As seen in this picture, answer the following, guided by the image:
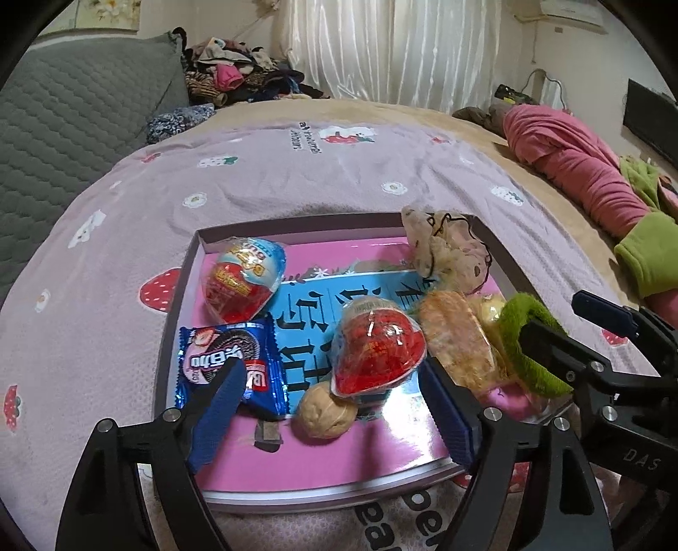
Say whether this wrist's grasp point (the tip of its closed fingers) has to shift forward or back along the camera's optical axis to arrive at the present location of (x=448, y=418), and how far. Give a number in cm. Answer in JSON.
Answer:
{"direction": "back", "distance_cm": 4.9}

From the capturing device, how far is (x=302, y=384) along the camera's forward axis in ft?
0.544

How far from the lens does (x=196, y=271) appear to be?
0.214m

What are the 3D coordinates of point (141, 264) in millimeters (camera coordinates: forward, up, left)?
(230, 29, 213)

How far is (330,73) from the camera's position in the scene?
1.602 meters

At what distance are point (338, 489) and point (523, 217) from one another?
1.422ft

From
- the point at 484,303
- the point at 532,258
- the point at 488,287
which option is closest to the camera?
the point at 484,303

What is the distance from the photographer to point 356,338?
13.6 centimetres

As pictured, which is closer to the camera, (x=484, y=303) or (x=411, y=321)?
(x=411, y=321)

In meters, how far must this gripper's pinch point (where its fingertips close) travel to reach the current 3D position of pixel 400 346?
0.035

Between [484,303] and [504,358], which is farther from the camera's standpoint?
[484,303]

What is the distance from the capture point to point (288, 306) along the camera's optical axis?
0.208 meters

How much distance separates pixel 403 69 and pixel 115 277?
8.601 feet

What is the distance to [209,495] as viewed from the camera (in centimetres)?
10.7

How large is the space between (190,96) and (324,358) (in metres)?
1.611

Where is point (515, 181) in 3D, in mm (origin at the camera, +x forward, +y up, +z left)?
(426, 232, -386)

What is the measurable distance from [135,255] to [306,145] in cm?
37.2

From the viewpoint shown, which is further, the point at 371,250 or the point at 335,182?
the point at 335,182

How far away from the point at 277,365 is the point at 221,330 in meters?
0.043

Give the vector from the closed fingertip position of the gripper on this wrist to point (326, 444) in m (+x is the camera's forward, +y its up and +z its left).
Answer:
(0.009, -0.059, 0.005)

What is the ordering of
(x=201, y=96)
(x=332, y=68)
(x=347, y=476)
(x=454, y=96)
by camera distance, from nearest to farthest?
(x=347, y=476), (x=201, y=96), (x=332, y=68), (x=454, y=96)

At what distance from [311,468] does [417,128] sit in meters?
0.828

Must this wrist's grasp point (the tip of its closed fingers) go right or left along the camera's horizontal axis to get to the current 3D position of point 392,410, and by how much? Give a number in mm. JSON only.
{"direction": "right", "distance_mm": 38}

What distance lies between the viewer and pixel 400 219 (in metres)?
0.260

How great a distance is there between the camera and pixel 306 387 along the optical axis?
0.540ft

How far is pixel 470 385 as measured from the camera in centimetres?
14.1

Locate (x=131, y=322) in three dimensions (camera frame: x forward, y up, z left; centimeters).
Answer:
(18.3, -2.9, 18.4)
